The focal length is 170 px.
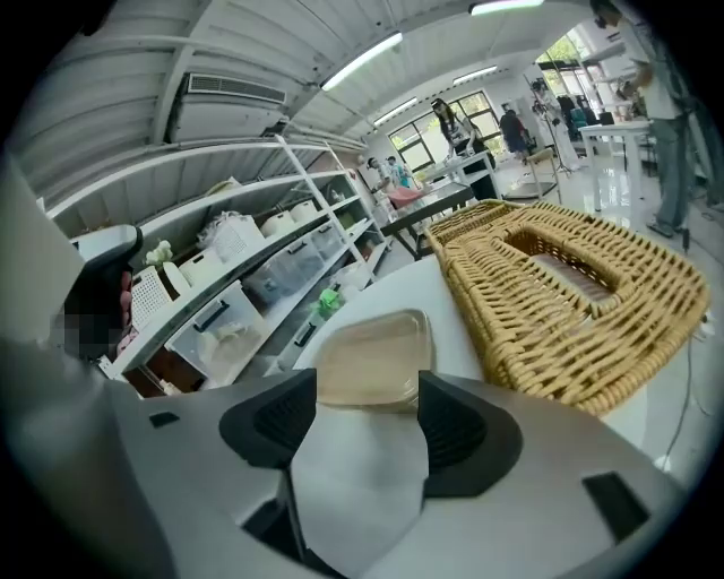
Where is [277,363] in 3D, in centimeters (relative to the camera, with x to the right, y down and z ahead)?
(-44.3, 38.4, 78.5)

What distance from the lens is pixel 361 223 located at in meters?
2.34

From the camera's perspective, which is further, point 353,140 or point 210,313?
point 353,140

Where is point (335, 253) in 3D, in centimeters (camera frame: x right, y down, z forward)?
(-26.6, -32.5, 155.7)

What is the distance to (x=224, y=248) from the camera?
2.833 ft

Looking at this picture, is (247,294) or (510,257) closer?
(510,257)

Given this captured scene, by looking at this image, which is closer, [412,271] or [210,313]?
[412,271]

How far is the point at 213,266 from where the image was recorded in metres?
0.78

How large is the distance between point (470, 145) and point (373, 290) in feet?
7.42

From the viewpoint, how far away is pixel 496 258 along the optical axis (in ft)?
0.35

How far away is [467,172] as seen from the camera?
5.603 feet

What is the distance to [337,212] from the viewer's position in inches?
87.07

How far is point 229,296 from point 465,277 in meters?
0.84

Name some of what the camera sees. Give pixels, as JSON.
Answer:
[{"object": "tray", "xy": [370, 360]}, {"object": "basket", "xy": [566, 295]}]

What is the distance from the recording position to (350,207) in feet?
8.03

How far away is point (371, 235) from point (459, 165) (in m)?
1.58

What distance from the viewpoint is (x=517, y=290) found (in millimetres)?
77

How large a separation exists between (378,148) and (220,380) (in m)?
5.54
